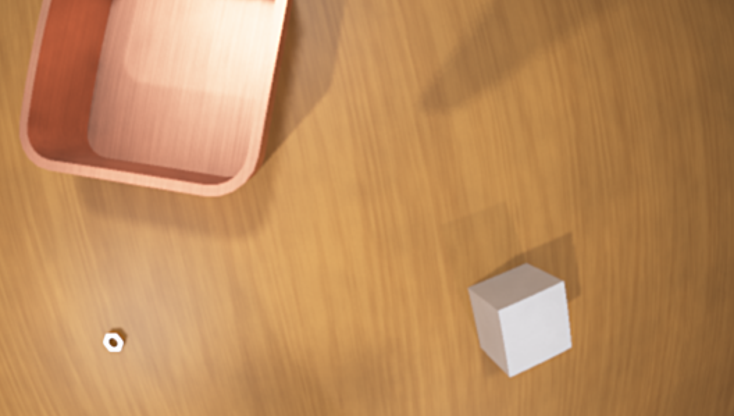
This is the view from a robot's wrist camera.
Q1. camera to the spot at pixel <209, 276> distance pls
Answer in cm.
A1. 21.3cm

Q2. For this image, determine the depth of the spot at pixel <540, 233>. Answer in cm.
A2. 24.4cm

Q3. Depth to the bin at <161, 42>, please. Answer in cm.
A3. 19.3cm

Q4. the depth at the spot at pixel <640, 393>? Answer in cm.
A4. 28.0cm

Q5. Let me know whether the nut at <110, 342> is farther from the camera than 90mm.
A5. yes

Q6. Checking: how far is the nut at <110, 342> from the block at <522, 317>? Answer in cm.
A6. 21.1cm

